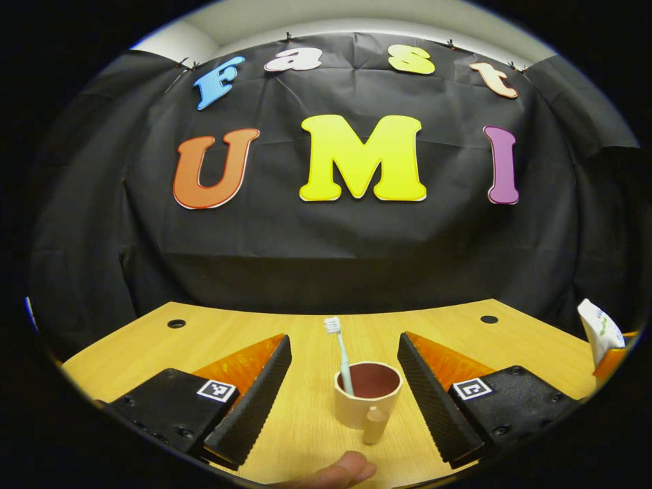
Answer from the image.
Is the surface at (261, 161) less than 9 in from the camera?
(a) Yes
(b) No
b
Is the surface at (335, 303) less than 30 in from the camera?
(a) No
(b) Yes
b
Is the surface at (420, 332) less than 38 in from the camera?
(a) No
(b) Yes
b
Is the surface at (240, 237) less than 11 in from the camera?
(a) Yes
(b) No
b
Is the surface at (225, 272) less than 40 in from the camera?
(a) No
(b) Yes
b
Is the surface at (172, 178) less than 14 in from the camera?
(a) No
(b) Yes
a
